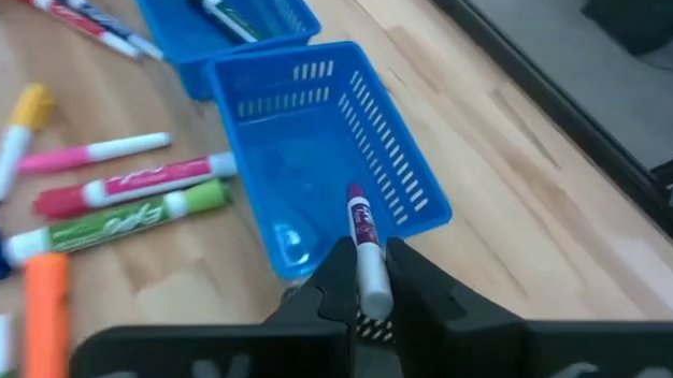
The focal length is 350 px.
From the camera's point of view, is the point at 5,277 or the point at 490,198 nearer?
the point at 5,277

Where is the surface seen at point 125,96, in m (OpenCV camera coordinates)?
(-0.162, -0.071, 0.266)

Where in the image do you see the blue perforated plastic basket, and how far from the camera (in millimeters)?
(405, 204), 248 millimeters

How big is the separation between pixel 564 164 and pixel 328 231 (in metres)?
0.25

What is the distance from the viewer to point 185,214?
0.23m

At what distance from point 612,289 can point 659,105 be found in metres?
2.35

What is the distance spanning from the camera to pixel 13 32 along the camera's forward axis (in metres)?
0.27

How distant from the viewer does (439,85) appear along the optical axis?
34.9 cm

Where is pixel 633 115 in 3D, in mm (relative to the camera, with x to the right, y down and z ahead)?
(1592, -395, 1849)

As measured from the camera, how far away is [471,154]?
1.040 ft

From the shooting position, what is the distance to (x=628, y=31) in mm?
2129

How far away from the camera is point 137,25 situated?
11.78 inches

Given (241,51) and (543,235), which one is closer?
(241,51)

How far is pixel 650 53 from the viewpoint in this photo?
2151 millimetres

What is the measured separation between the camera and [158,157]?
0.25 m

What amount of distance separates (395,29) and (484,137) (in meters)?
0.15

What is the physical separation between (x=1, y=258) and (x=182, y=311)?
9.9cm

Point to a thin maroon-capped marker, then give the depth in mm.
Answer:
(361,246), 102 mm

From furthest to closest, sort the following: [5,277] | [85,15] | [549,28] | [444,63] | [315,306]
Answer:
[549,28] → [444,63] → [85,15] → [5,277] → [315,306]
